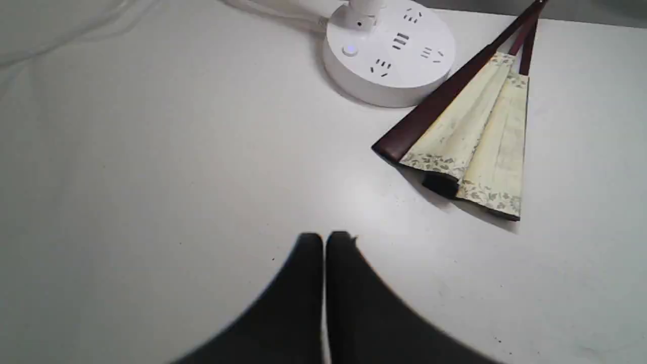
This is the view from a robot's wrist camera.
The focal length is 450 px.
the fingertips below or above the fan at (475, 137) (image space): Below.
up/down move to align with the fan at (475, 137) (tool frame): Down by 0.066 m.
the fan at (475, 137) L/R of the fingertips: Right.
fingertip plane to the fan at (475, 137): 0.319 m.
